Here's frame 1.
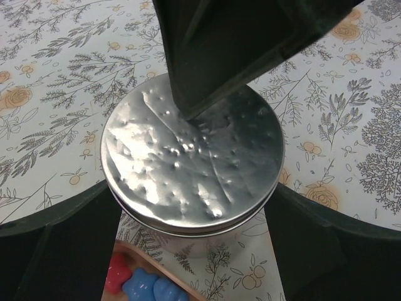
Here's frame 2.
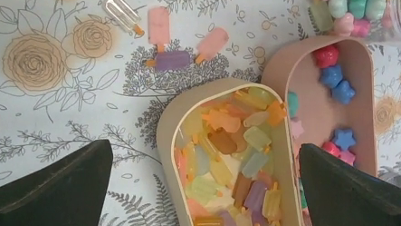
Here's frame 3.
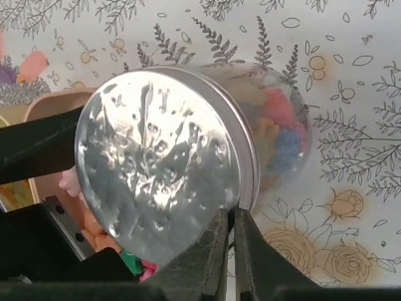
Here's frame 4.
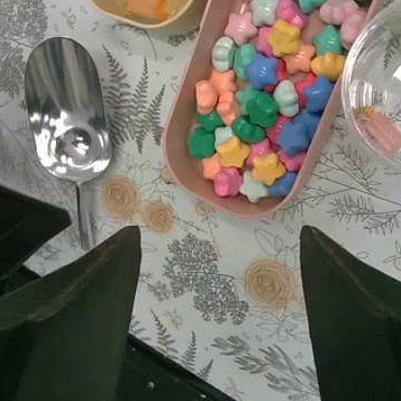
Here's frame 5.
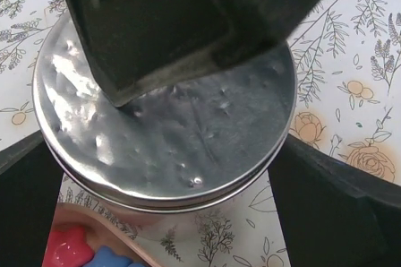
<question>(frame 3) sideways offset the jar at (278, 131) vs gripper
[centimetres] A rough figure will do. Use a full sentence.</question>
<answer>Seen from the wrist camera, the jar at (278, 131) is offset from the fingertips by 2 cm right.</answer>
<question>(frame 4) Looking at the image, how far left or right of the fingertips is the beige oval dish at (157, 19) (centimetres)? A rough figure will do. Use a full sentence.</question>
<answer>The lateral offset of the beige oval dish at (157, 19) from the gripper fingertips is 5 cm left.</answer>
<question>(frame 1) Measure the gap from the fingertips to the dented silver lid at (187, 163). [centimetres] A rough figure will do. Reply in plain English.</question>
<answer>Straight-line range from the fingertips to the dented silver lid at (187, 163): 5 cm.</answer>
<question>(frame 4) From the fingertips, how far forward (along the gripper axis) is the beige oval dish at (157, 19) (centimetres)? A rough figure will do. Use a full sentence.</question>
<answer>The forward offset of the beige oval dish at (157, 19) from the gripper's fingertips along the tool axis is 22 cm.</answer>
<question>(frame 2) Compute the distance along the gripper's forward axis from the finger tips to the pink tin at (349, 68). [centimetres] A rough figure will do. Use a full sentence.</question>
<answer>The fingertips would draw level with the pink tin at (349, 68) after a forward move of 16 cm.</answer>
